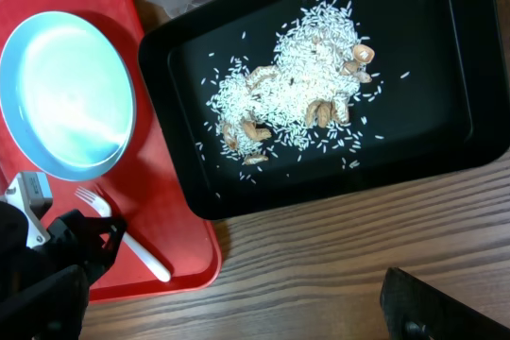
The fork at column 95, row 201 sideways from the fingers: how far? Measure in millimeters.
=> Something like 173 millimeters to the left.
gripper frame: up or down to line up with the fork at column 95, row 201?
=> It's down.
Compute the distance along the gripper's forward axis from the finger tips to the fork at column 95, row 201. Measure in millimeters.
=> Approx. 254 millimeters.
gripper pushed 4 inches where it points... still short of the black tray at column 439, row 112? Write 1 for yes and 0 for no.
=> 1
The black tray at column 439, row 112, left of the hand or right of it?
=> Right!
